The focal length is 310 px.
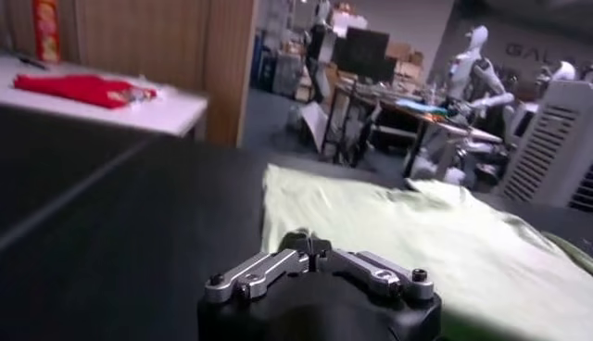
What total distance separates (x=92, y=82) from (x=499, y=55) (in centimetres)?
799.0

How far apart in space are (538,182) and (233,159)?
1.394 m

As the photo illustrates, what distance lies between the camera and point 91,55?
122.9 centimetres

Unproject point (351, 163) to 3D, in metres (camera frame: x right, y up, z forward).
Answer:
(0.450, 0.068, 2.525)

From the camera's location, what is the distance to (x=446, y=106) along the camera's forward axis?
8.985 ft

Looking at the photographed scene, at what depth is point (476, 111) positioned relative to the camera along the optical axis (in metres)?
2.558

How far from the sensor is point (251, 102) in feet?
16.591

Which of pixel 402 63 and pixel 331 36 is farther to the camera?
pixel 402 63

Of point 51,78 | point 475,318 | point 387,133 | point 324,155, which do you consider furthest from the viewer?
point 387,133

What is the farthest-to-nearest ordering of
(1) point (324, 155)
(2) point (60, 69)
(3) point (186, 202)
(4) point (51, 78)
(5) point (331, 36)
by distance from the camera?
1. (1) point (324, 155)
2. (5) point (331, 36)
3. (2) point (60, 69)
4. (4) point (51, 78)
5. (3) point (186, 202)

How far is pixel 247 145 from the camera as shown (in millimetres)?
3106

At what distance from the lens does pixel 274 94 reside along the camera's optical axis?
6.293 m

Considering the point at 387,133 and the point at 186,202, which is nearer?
the point at 186,202

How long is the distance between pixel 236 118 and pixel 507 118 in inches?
73.74

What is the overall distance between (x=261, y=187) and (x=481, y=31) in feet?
9.666

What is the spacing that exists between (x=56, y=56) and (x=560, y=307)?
1.492m

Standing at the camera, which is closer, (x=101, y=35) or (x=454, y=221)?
(x=454, y=221)

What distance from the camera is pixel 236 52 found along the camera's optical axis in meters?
1.060

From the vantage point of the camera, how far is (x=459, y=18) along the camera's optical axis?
679.2cm

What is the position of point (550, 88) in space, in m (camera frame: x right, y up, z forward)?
(1.176, 0.386, 1.397)

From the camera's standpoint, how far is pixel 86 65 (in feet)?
4.061

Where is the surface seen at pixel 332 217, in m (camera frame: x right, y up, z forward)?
(0.055, -0.072, 0.482)

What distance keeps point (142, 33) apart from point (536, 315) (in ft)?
4.887
